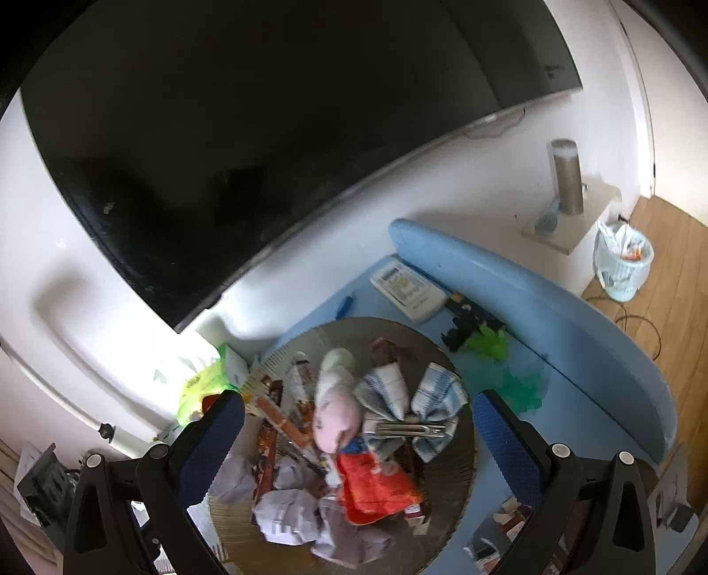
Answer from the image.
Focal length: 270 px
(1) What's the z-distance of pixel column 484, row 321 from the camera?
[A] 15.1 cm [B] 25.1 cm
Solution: B
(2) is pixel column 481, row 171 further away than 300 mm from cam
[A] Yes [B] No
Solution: A
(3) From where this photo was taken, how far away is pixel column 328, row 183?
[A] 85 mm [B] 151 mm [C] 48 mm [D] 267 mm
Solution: D
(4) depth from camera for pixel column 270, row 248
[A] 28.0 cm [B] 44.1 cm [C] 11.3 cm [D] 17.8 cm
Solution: A
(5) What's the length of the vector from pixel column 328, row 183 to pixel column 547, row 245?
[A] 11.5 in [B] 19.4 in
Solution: B
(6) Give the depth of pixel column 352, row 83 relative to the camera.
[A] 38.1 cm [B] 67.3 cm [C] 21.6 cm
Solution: C
